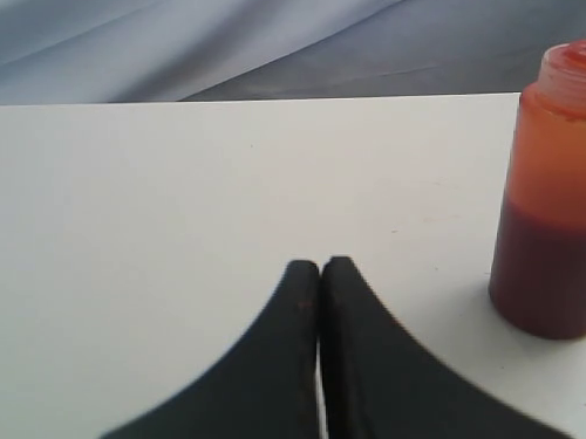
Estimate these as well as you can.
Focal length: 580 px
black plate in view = no
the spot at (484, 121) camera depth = 62.1 cm
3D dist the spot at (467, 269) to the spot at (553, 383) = 10.3 cm
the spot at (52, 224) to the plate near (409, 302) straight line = not in view
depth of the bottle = 30.1 cm
